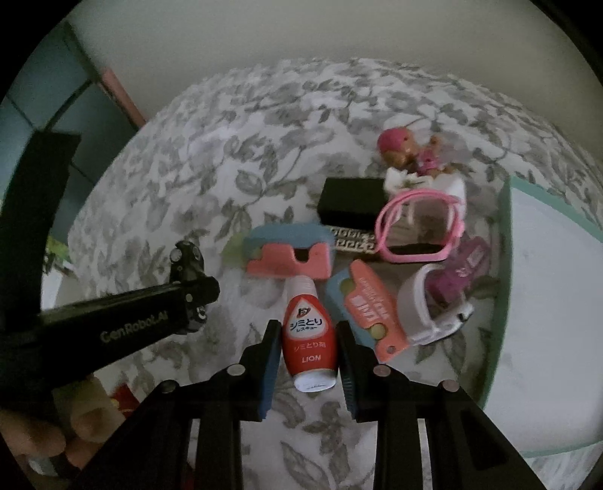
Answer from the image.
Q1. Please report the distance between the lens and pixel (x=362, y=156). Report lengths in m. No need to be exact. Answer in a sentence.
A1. Pixel (x=362, y=156) has a depth from the camera of 0.22 m.

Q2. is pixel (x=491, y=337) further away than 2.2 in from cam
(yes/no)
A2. Yes.

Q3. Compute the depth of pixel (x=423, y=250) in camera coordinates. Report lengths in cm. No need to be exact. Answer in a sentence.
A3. Pixel (x=423, y=250) has a depth from the camera of 14 cm.

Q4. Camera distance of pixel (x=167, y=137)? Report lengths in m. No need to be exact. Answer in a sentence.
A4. Seen from the camera, pixel (x=167, y=137) lies at a depth of 0.38 m.

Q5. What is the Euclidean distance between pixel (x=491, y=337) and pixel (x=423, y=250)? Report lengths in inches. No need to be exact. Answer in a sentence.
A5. The actual distance between pixel (x=491, y=337) and pixel (x=423, y=250) is close to 4 in.

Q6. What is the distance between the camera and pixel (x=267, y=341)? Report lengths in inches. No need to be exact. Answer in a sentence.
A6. The estimated depth of pixel (x=267, y=341) from the camera is 4 in.

